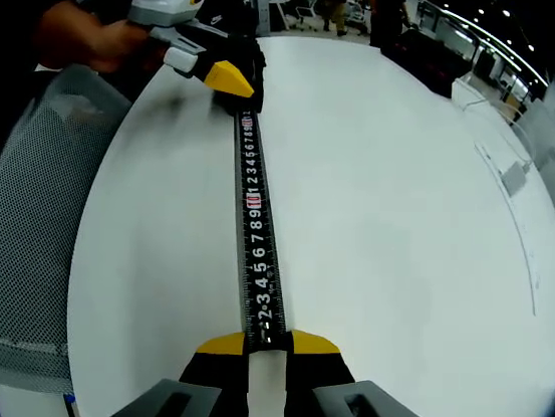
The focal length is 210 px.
**Question:** Could you estimate how much farther the tape measure case at column 253, row 69 is from the camera than the tape blade at column 253, row 223?
(A) 0.07 m (B) 0.10 m
**Answer:** A

**Question:** Could you estimate how much farther the white table at column 406, row 232 is from the camera than the spot at column 369, row 375?
(A) 0.12 m (B) 0.08 m (C) 0.05 m
**Answer:** C

**Question:** Could you estimate how much farther the spot at column 212, row 207 is from the camera than the spot at column 379, row 347?
(A) 0.05 m (B) 0.10 m
**Answer:** A

**Question:** Who is nearer to the camera, the spot at column 404, row 287 or the spot at column 214, row 144?
(A) the spot at column 214, row 144 (B) the spot at column 404, row 287
**Answer:** B

